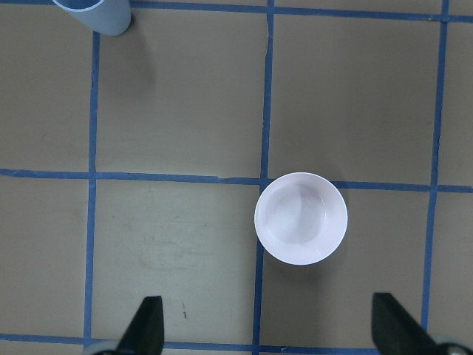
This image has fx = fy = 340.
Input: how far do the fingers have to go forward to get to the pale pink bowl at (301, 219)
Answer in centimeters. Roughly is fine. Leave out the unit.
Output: 31
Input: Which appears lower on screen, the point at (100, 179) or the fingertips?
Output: the fingertips
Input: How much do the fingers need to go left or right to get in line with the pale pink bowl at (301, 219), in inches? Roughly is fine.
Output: right 3
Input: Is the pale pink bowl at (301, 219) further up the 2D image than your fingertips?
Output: yes
